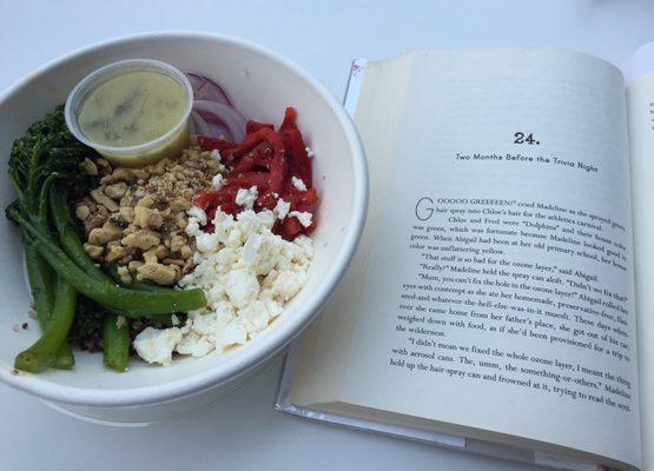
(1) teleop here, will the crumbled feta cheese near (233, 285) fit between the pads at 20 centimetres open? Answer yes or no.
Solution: Yes
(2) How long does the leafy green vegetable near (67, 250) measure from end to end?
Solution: 13.2 centimetres
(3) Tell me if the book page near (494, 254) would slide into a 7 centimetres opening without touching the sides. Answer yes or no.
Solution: No
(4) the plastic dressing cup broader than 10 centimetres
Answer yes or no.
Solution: No
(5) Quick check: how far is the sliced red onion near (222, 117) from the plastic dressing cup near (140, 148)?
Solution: 5.9 centimetres
